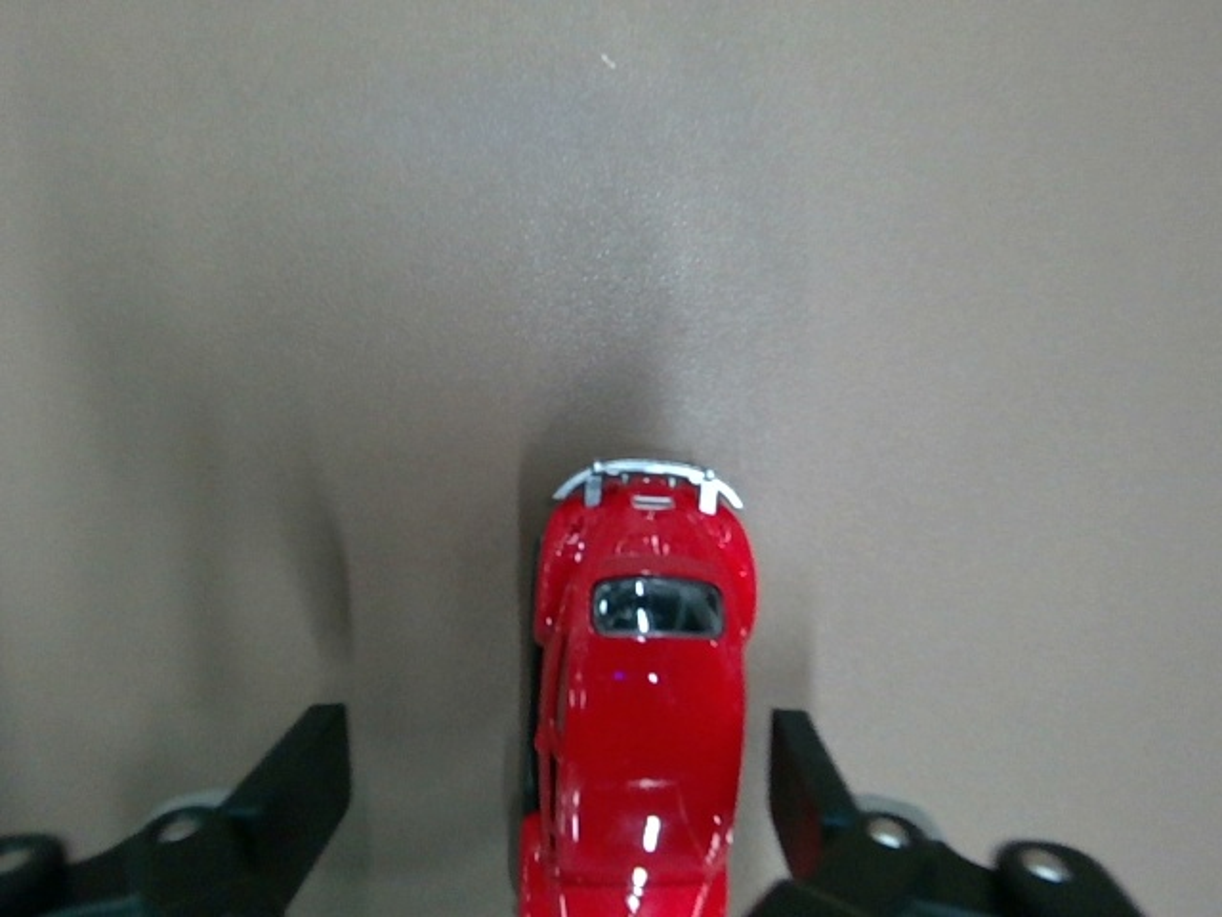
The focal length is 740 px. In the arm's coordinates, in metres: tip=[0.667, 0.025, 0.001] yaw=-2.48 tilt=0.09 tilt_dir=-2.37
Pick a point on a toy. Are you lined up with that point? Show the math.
Toy: pixel (646, 568)
Going straight down, the gripper lands at: (567, 730)
Gap right in the picture ≈ 0.015 m
Gap up in the picture ≈ 0.043 m
Picture right, in the arm's axes = (cos(yaw), sin(yaw)) = (cos(-2.48), sin(-2.48)) = (-0.789, -0.614)
Picture up, in the arm's axes = (-sin(yaw), cos(yaw)) = (0.614, -0.789)
Move = gap right × picture right + gap up × picture up = 0.015 × (-0.789, -0.614) + 0.043 × (0.614, -0.789) = (0.015, -0.043) m
Goal = tip + move = (0.667, 0.025) + (0.015, -0.043) = (0.682, -0.018) m
Length of the move = √(0.015² + (-0.043)²) = 0.046 m
Lined up (within 0.02 m)? 0.046 ≥ 0.02, so no
